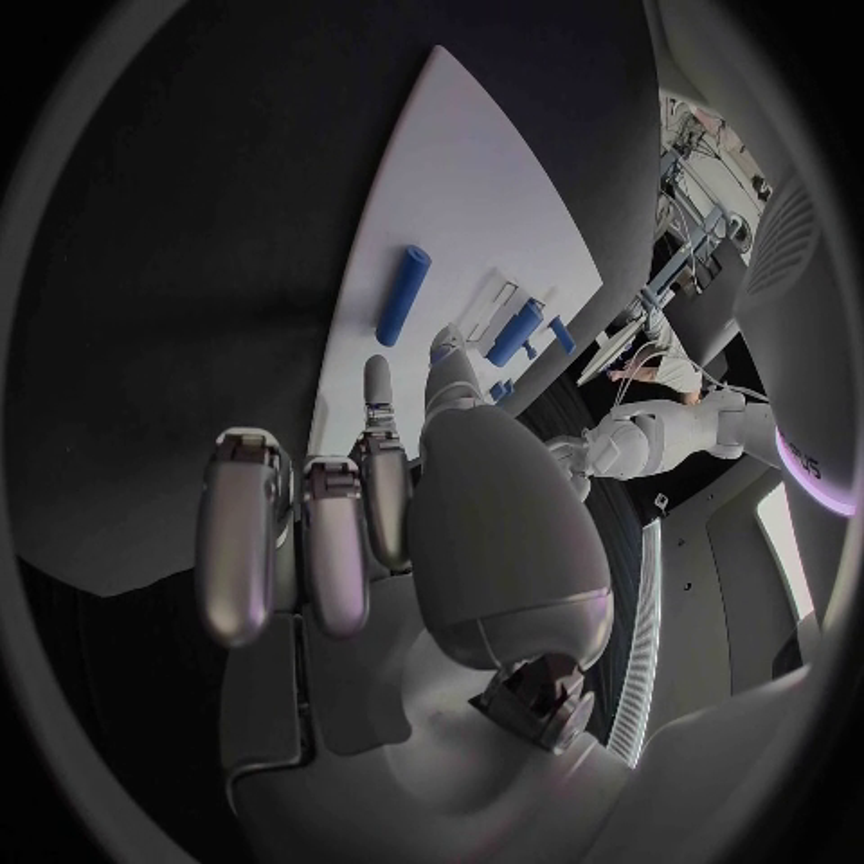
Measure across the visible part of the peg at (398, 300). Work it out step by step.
Actual size ≈ 4.9 cm
Edges: (380, 341), (421, 251)
Size in pixels = sqrt((421 - 380)^2 + (341 - 251)^2) = 99 px
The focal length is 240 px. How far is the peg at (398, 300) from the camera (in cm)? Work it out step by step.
Depth = focal length * actual size / size in pixels = 240 * 4.9 / 99 = 11.9 cm
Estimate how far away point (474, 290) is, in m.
0.17
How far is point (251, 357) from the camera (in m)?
0.11
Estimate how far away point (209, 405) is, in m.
0.12
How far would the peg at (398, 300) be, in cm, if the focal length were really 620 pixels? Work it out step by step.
Depth = focal length * actual size / size in pixels = 620 * 4.9 / 99 = 30.7 cm
